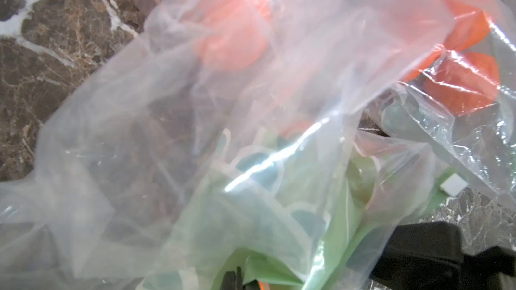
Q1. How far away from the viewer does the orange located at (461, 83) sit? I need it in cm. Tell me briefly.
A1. Close to 19.4 centimetres.

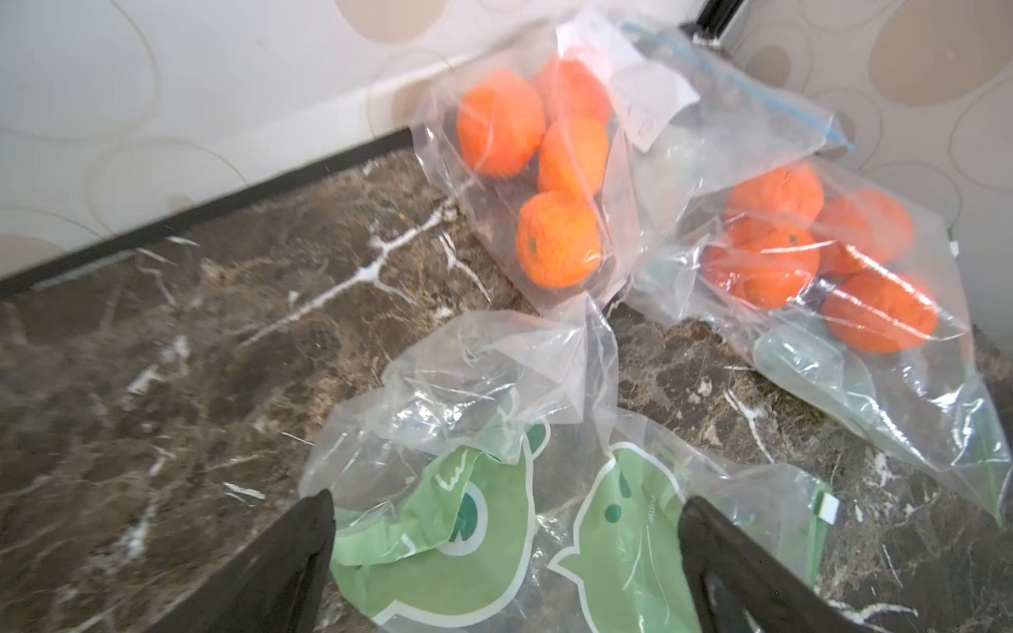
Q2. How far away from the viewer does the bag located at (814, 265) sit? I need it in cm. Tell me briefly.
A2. Close to 26.9 centimetres.

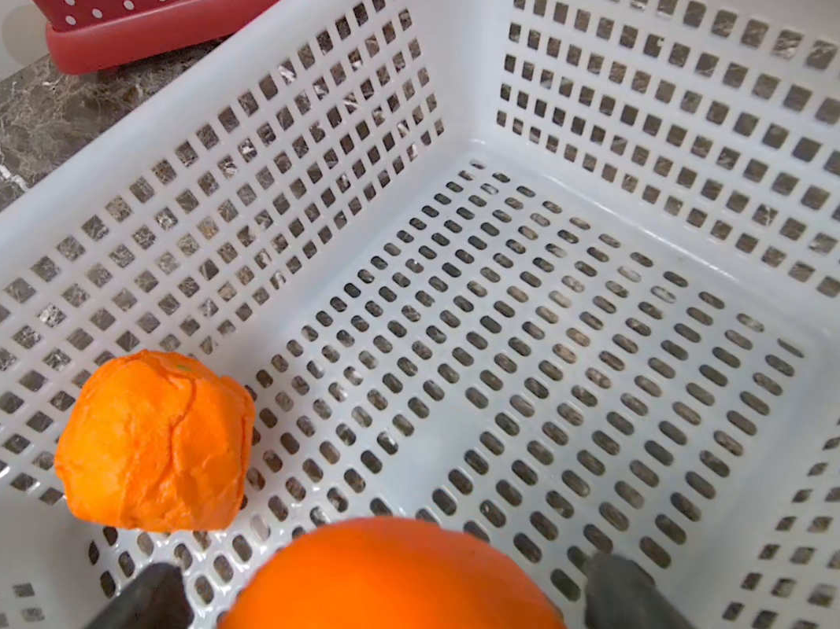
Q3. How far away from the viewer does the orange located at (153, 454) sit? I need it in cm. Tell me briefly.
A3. Close to 17.2 centimetres.

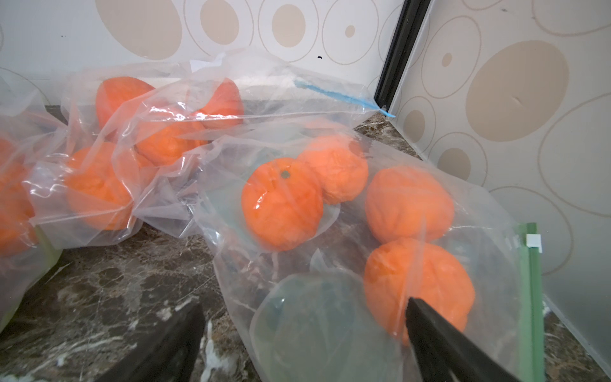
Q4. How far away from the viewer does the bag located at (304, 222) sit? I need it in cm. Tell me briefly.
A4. Close to 16.3 centimetres.

